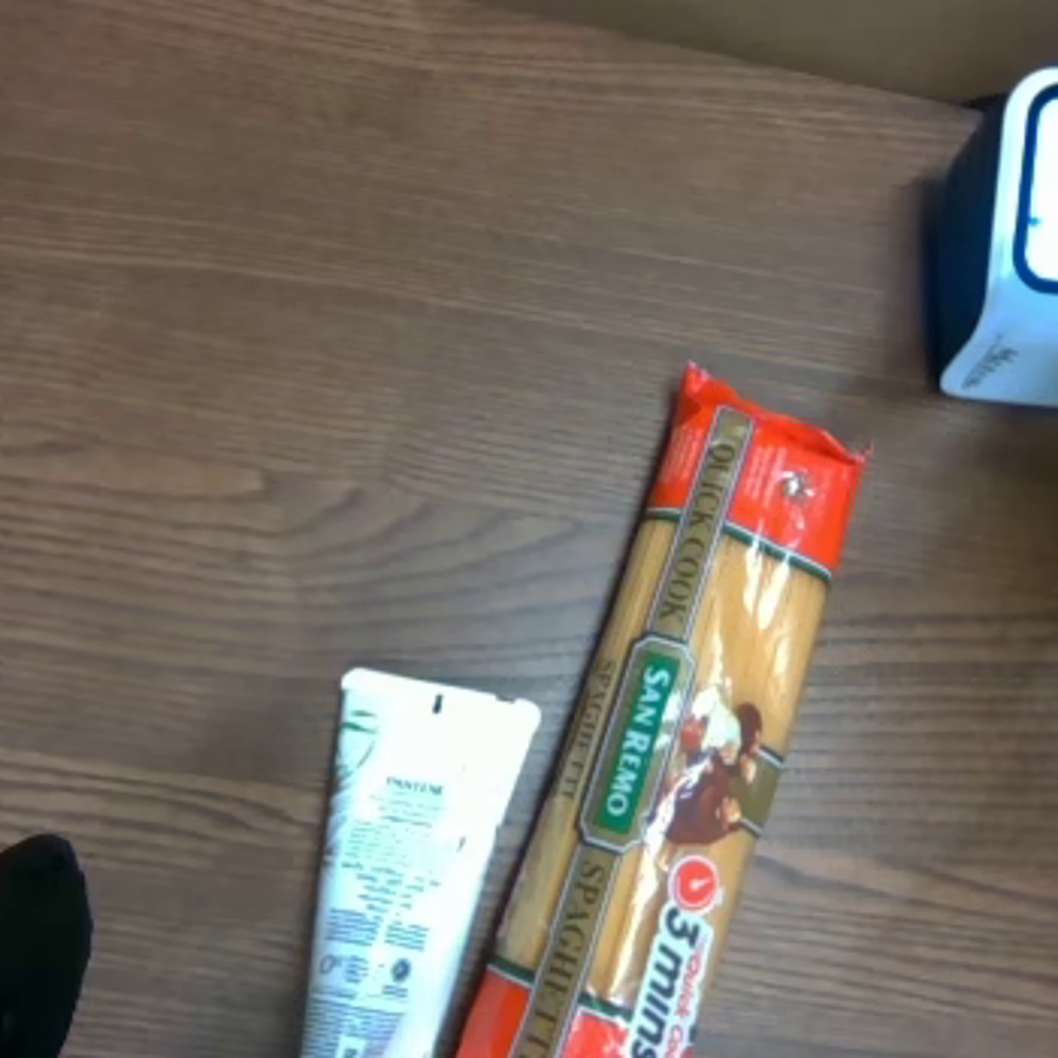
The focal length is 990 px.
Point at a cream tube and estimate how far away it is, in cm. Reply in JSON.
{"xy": [433, 742], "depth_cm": 36.9}
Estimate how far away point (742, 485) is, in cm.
39.1
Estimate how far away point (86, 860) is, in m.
0.357
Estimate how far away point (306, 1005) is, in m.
0.340
